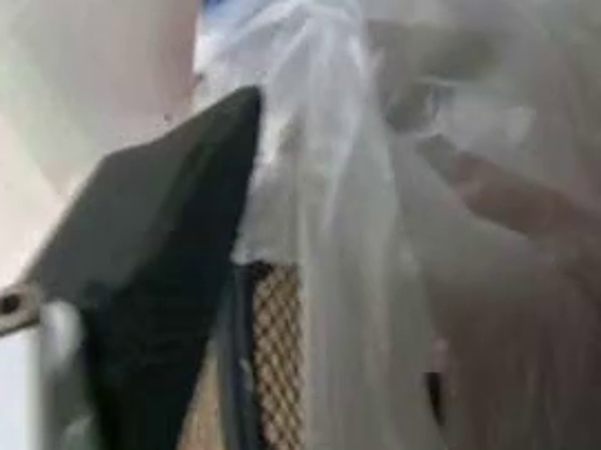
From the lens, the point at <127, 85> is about 32.1 cm away.
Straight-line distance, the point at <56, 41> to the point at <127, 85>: 3.2 cm.
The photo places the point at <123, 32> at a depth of 31.0 cm.
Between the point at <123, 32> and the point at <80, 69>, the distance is 2.0 cm.
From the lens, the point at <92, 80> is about 31.4 cm away.
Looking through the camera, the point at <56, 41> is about 30.1 cm away.
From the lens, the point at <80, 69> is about 30.9 cm away.
